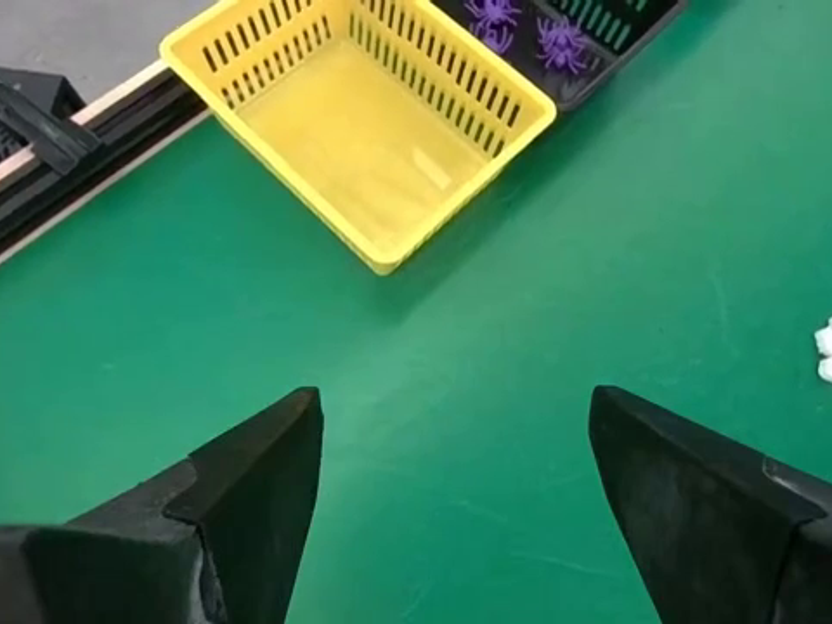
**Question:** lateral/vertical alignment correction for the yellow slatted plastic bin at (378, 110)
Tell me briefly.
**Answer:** 2.6 centimeters to the left and 5.8 centimeters up, roughly.

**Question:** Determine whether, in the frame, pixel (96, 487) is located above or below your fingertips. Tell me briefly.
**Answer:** Pixel (96, 487) appears below the fingertips in the frame.

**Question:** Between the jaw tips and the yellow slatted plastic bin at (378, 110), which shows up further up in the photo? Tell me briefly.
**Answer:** In the photo, the yellow slatted plastic bin at (378, 110) appears further up.

